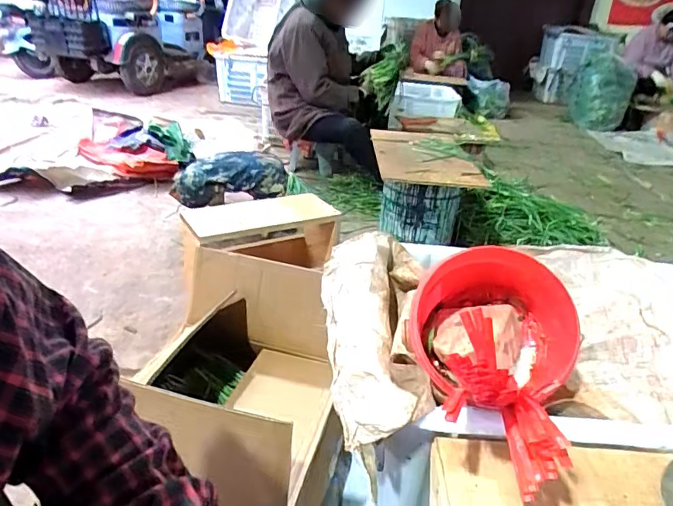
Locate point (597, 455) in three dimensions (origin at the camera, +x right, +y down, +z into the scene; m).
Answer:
(0.326, 0.252, 0.611)

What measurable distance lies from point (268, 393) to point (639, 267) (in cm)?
76.2

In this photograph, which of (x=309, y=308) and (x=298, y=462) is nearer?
(x=298, y=462)

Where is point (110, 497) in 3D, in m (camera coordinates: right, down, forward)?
(-0.151, 0.164, 0.328)

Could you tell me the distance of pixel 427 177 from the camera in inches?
58.41

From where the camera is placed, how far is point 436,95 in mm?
2079

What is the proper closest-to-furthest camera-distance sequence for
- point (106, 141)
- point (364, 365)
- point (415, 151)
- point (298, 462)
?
point (364, 365)
point (298, 462)
point (415, 151)
point (106, 141)

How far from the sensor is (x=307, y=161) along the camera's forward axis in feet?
7.22

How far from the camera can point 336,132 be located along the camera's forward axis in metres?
1.84

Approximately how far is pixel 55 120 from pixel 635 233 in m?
2.52

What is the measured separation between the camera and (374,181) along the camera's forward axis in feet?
6.89

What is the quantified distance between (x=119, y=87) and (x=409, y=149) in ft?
5.44

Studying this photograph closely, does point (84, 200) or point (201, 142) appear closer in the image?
point (84, 200)

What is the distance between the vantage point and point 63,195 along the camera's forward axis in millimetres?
1689

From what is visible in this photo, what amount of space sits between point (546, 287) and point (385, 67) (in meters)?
1.21

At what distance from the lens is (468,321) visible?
0.53 metres

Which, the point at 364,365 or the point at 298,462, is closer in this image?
the point at 364,365

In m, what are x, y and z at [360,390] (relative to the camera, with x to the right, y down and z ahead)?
(0.032, 0.186, 0.660)

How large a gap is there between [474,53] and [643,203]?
1.10m

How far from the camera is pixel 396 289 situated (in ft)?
3.18

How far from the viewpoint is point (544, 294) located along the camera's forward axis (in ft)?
2.38

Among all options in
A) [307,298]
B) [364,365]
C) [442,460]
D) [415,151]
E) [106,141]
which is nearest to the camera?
[442,460]

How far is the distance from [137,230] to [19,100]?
121.6 cm
